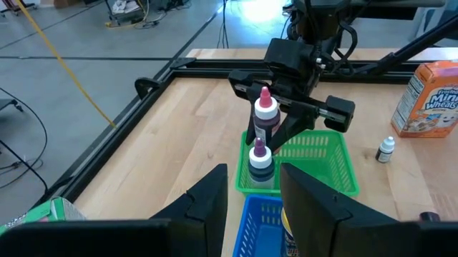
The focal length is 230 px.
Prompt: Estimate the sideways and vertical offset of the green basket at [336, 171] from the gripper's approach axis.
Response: Move the gripper 14.2 centimeters right and 11.4 centimeters down.

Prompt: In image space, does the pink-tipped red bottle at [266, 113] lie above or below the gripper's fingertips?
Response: The pink-tipped red bottle at [266, 113] appears above the gripper's fingertips in the image.

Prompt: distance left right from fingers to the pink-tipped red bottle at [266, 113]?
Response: 3.1 centimeters right.

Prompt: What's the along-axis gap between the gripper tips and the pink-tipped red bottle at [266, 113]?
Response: 16.8 centimeters or so.

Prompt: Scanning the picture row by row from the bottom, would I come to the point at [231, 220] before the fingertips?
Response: Yes.

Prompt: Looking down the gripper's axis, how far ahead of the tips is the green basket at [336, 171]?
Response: Estimated 19.7 centimeters.

